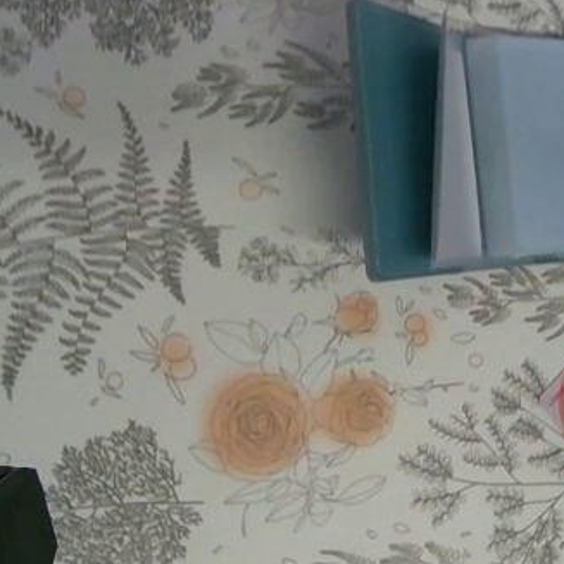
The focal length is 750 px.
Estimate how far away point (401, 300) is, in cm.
31.3
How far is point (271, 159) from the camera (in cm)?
29.9
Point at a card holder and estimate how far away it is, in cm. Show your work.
Pixel: (506, 147)
Opposite edges: (502, 31), (518, 262)
Span in pixels = √((518 - 502)² + (262 - 31)²) = 232 px
Actual span ≈ 10.0 cm
Distance from the camera = focal length × actual span / span in pixels = 750 × 10.0 / 232 = 32.3 cm
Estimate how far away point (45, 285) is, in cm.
26.6
